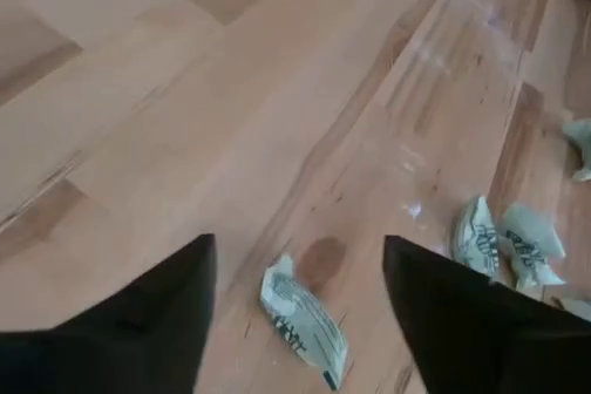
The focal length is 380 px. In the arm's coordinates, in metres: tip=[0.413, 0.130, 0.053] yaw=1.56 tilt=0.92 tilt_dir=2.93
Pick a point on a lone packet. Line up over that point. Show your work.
Lone packet: at (300, 321)
Spot straight below the gripper: (258, 297)
Offset right in the picture ≈ 0.016 m
Offset up in the picture ≈ -0.011 m
Picture right, in the arm's axes = (cos(yaw), sin(yaw)) = (cos(1.56), sin(1.56)) = (0.011, 1.000)
Picture up, in the arm's axes = (-sin(yaw), cos(yaw)) = (-1.000, 0.011)
Move = offset right * picture right + offset up * picture up = 0.016 * (0.011, 1.000) + (-0.011) * (-1.000, 0.011) = (0.011, 0.016) m
Target = tip + move = (0.413, 0.130) + (0.011, 0.016) = (0.424, 0.146) m
Distance to move = sqrt(0.011^2 + 0.016^2) = 0.019 m
Lined up before the move (within 0.02 m)? 0.019 < 0.02, so yes
